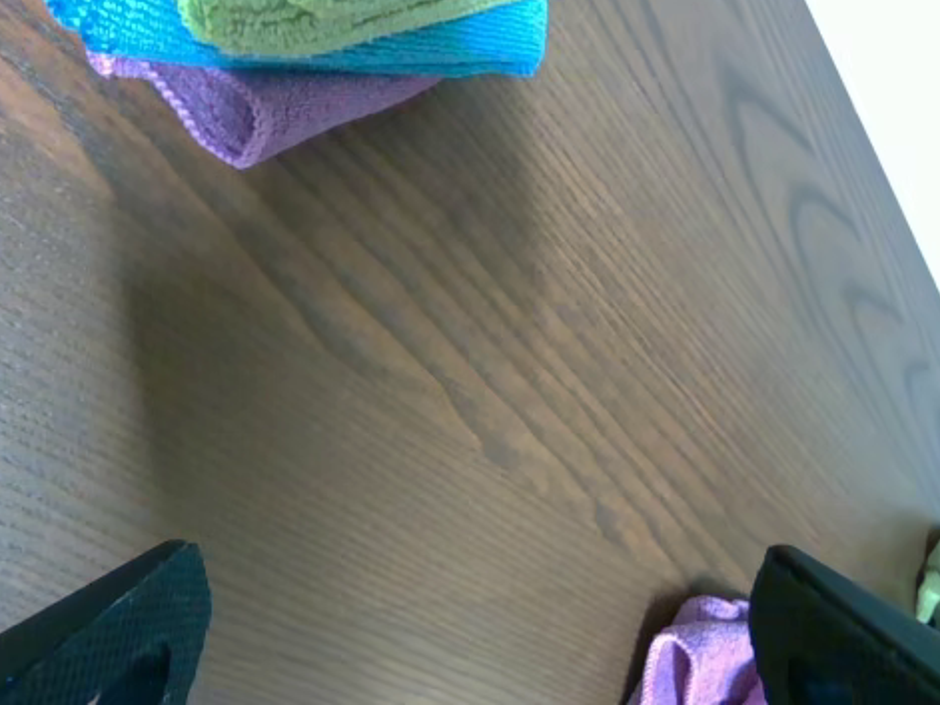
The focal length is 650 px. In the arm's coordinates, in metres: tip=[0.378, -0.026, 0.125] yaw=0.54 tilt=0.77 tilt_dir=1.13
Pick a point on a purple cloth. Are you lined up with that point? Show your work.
Purple cloth: pixel (250, 112)
Going straight down, the gripper lands at: (196, 434)
Offset right in the image ≈ 0.009 m
Offset up in the image ≈ 0.093 m
Image right, in the arm's axes = (cos(yaw), sin(yaw)) = (cos(0.54), sin(0.54)) = (0.858, 0.514)
Image up, in the arm's axes = (-sin(yaw), cos(yaw)) = (-0.514, 0.858)
Move = offset right × image right + offset up × image up = 0.009 × (0.858, 0.514) + 0.093 × (-0.514, 0.858) = (-0.040, 0.084) m
Target = tip + move = (0.378, -0.026) + (-0.040, 0.084) = (0.338, 0.058) m
Distance to move = √((-0.040)² + 0.084²) = 0.093 m
Lined up (within 0.02 m)? 0.093 ≥ 0.02, so no
